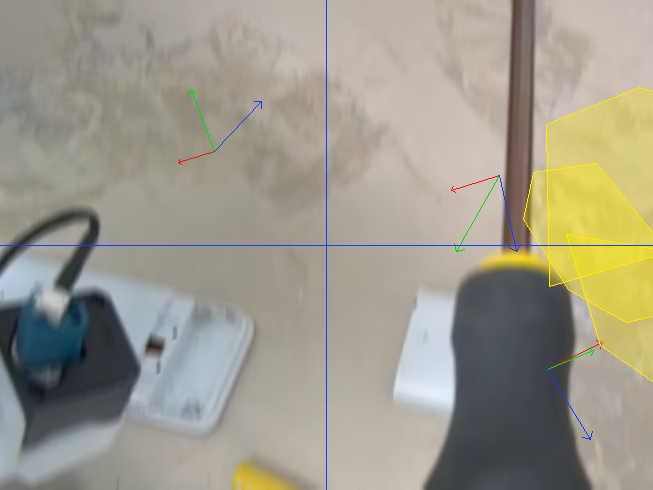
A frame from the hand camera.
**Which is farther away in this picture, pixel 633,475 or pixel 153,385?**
pixel 153,385

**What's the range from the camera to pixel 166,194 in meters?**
0.381 m

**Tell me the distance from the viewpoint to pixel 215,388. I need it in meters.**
0.312 m

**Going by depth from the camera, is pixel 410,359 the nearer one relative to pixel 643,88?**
yes

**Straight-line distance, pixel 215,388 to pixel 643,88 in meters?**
0.299 m

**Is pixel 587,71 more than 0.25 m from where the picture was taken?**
yes

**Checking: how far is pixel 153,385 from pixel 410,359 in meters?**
0.109 m

